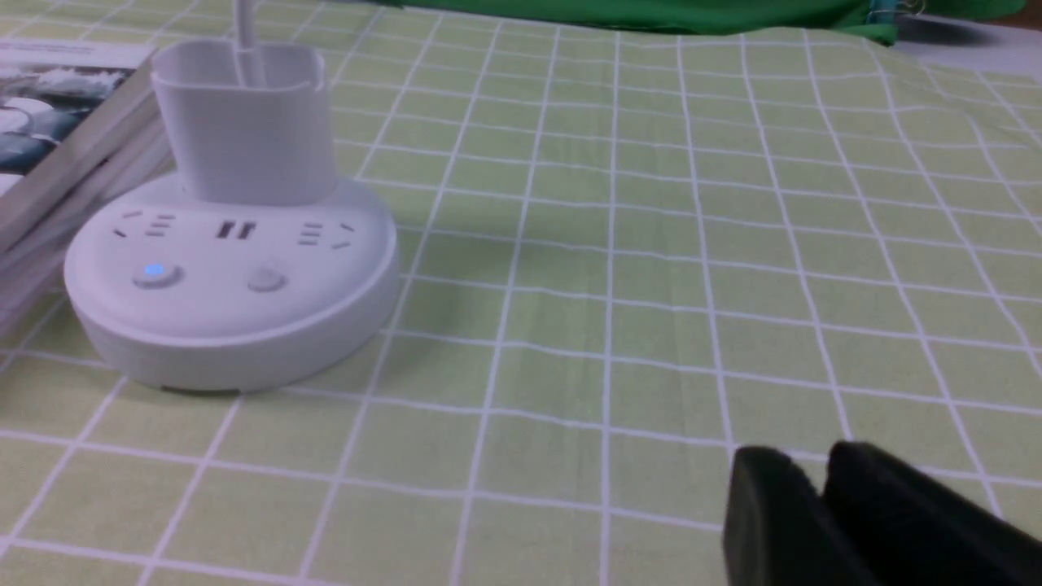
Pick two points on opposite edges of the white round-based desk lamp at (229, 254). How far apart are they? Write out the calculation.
True size ≈ 13.8 cm
Endpoints: (150, 75), (287, 384)
Apparent size = √((287 − 150)² + (384 − 75)²) = 338 px
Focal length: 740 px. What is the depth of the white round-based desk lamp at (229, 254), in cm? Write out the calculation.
Depth = focal length × true size / apparent size = 740 × 13.8 / 338 = 30.2 cm
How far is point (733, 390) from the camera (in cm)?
31.1
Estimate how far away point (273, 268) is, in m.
0.302
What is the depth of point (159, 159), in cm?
40.4
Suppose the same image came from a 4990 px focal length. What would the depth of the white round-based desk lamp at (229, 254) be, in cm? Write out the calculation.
Depth = focal length × true size / apparent size = 4990 × 13.8 / 338 = 203.7 cm
